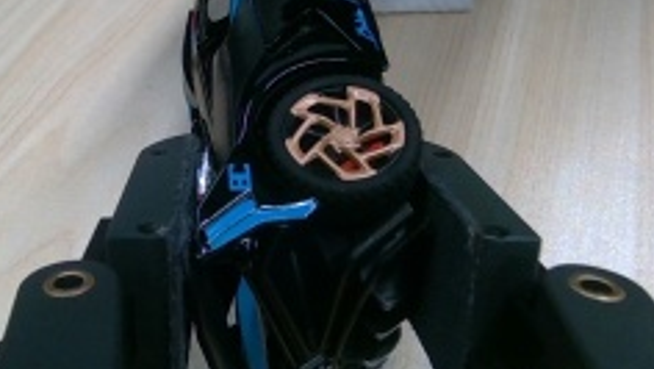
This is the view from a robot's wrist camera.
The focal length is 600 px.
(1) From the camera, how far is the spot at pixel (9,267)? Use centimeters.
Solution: roughly 14.3 centimeters
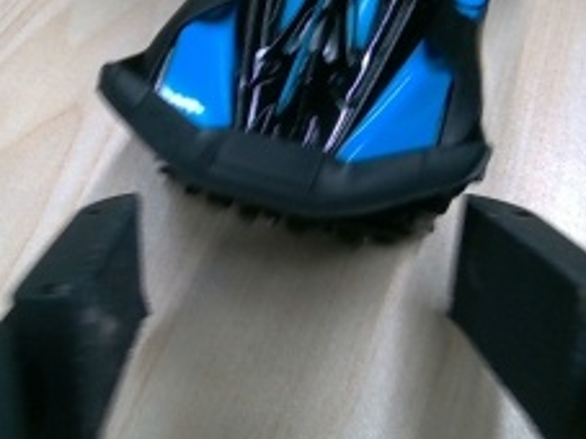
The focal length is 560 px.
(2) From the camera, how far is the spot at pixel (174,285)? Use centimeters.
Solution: roughly 11.6 centimeters
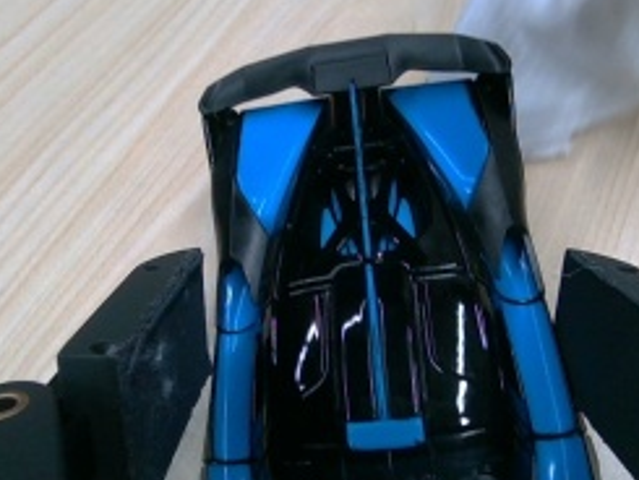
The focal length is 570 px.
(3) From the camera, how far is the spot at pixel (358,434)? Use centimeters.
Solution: roughly 7.4 centimeters
